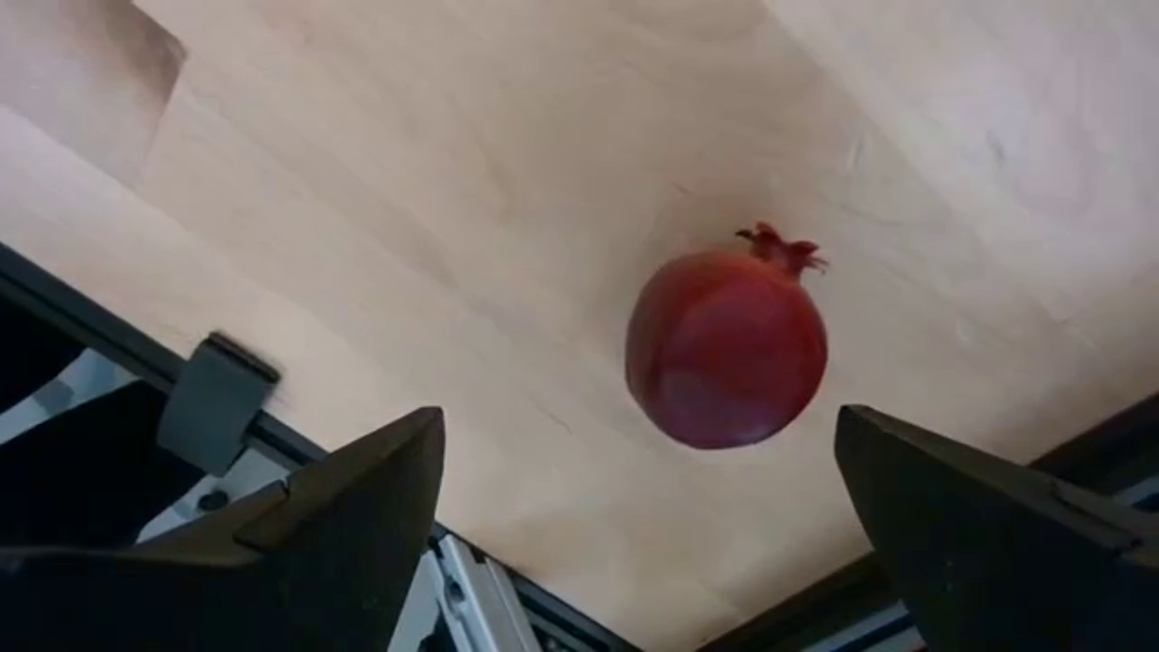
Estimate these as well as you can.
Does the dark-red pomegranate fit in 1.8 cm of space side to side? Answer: nope
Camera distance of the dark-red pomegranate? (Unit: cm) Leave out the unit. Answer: 12.3
